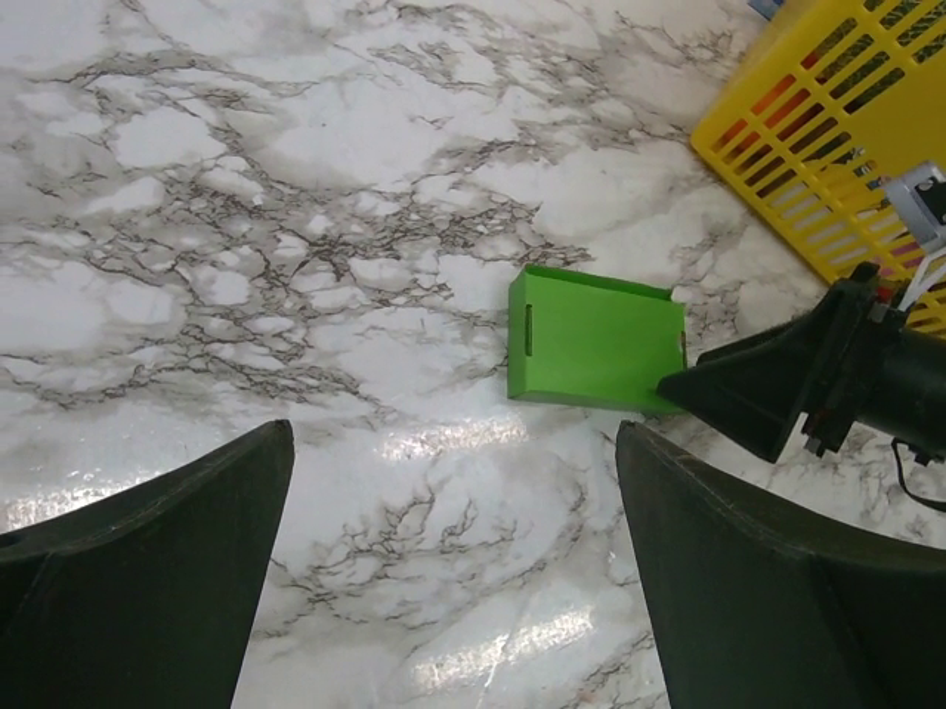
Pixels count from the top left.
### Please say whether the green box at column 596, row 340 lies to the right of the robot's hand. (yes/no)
Yes.

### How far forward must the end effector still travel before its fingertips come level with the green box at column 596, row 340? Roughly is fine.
18 cm along the approach axis.

